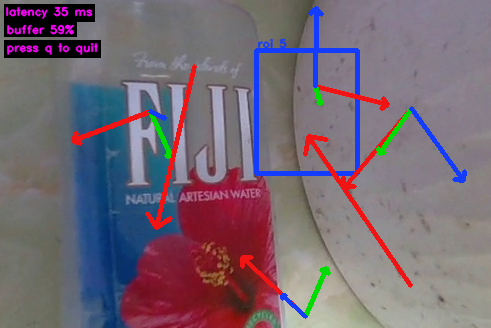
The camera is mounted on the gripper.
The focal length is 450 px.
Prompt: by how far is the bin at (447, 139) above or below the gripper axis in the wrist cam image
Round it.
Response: up 3 cm

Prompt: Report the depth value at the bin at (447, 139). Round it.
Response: approximately 10 cm

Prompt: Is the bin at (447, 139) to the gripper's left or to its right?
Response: right

